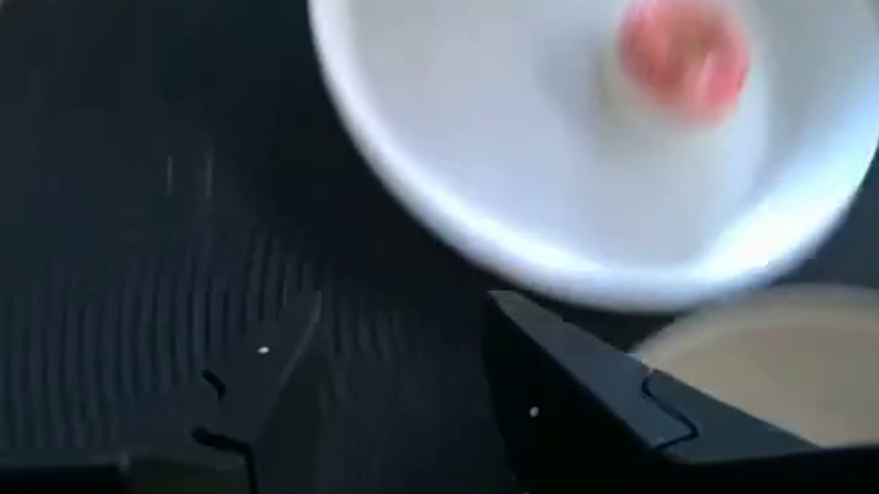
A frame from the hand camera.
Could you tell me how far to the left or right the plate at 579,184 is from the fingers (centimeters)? right: 5.9 centimeters
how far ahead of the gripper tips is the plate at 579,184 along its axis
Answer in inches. 3.5 inches
